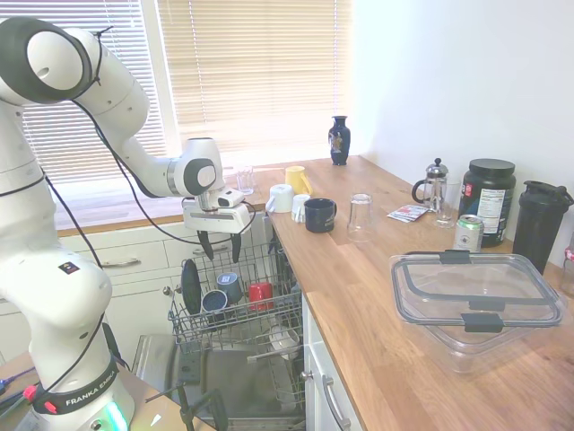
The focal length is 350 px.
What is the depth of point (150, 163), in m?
0.838
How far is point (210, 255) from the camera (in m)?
1.027
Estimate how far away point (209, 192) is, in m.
0.905
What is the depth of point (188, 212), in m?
0.982
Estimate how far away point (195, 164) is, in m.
0.811
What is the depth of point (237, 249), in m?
0.984
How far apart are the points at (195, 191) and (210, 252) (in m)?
0.263
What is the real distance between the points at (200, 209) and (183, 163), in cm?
18.7
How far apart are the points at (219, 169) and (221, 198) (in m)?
0.078
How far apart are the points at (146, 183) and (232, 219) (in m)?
0.229
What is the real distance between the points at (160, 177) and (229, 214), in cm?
19.9
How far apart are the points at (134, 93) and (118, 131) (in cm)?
7.9
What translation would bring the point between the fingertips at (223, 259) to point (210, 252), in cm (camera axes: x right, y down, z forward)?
-4.0, -1.8, 0.6
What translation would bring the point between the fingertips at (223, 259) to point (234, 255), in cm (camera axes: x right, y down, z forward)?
3.7, -1.5, -3.6
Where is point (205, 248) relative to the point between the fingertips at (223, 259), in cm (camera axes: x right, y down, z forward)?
-5.1, -3.2, -0.3
